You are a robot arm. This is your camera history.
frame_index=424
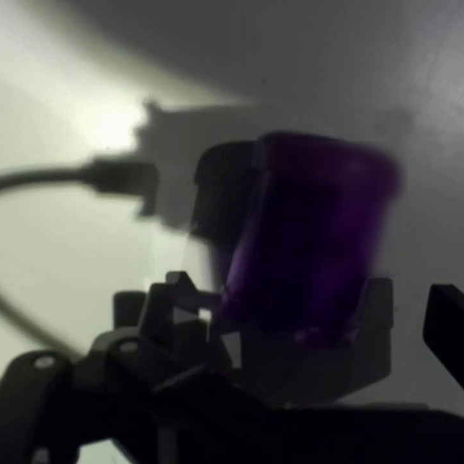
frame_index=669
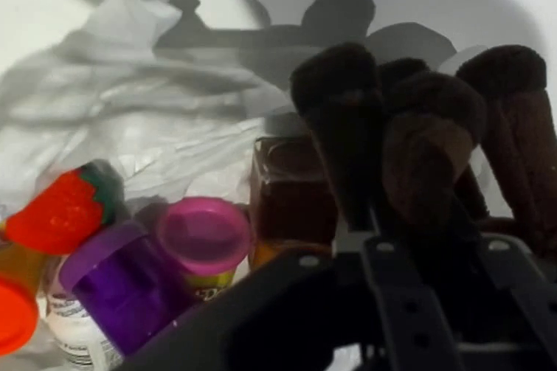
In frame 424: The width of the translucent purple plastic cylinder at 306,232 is 40 millimeters.
